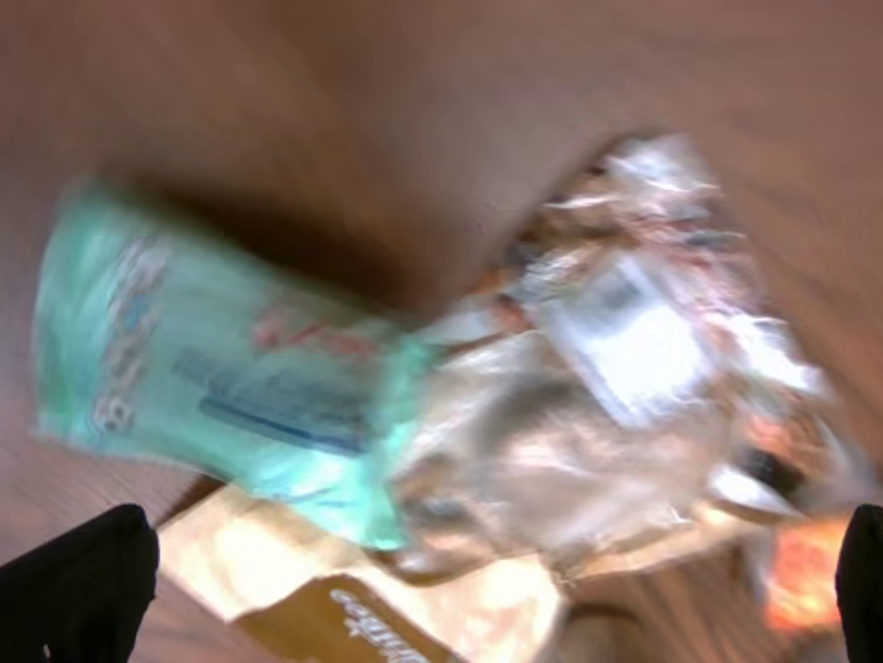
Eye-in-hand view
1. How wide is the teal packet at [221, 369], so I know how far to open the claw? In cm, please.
Around 6.4 cm.
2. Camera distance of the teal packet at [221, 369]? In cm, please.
Around 16.9 cm.
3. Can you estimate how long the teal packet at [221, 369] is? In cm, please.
Around 11.6 cm.
